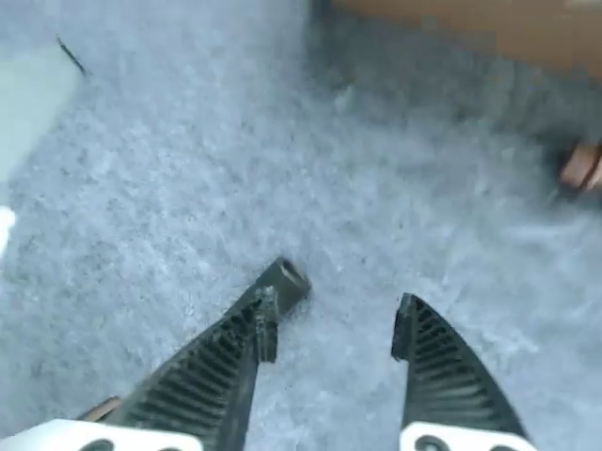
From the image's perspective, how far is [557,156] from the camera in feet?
0.477

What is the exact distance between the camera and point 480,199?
15.2 cm

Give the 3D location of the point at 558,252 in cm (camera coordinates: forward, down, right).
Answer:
(14.3, 0.9, 8.2)

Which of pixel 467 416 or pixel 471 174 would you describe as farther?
pixel 471 174

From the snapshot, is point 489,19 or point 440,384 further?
point 489,19

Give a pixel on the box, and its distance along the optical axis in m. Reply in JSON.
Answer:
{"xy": [451, 19], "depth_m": 0.143}

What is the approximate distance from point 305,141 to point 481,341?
0.101 meters

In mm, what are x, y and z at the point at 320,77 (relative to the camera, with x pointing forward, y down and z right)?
(177, -62, 4)

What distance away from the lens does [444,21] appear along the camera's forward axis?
0.484ft

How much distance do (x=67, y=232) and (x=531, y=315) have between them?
0.692 ft

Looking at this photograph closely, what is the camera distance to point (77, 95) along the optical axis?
22.0 cm

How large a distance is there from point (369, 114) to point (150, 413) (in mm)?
130

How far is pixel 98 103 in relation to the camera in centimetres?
21.5

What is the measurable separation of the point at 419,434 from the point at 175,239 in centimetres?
14.6

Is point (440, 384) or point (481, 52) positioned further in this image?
point (481, 52)

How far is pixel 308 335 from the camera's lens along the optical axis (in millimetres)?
169

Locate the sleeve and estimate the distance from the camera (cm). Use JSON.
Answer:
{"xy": [287, 276], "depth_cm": 15.6}

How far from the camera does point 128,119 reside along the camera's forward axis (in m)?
0.207

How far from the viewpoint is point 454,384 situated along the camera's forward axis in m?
0.089
